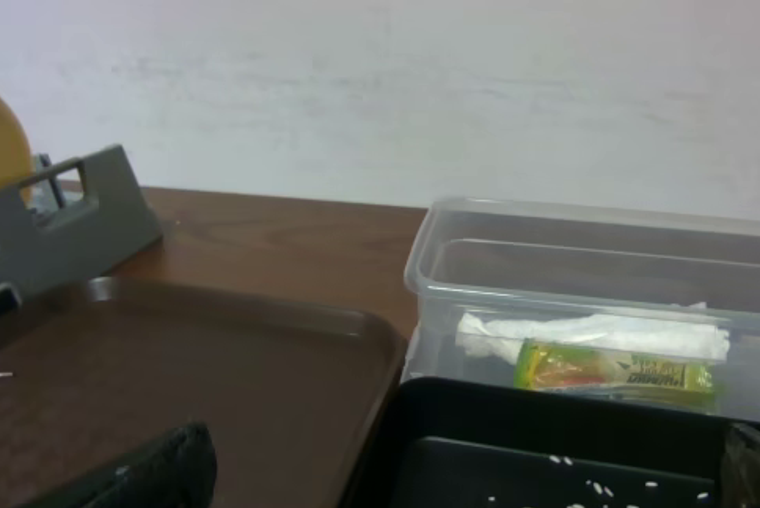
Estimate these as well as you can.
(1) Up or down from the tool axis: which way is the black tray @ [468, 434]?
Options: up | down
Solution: down
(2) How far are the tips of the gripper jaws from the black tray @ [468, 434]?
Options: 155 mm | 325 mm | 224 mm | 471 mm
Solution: 224 mm
